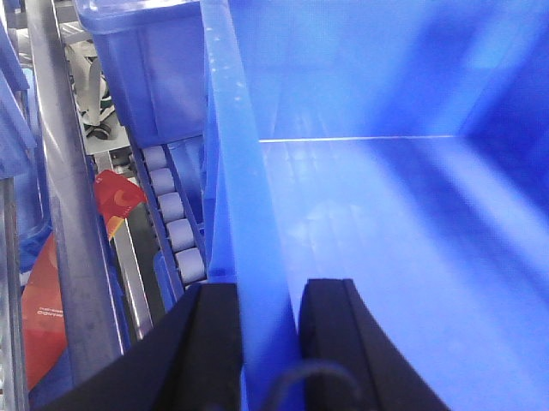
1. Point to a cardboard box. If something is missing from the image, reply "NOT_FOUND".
NOT_FOUND
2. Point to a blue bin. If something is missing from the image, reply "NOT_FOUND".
(x=369, y=215)
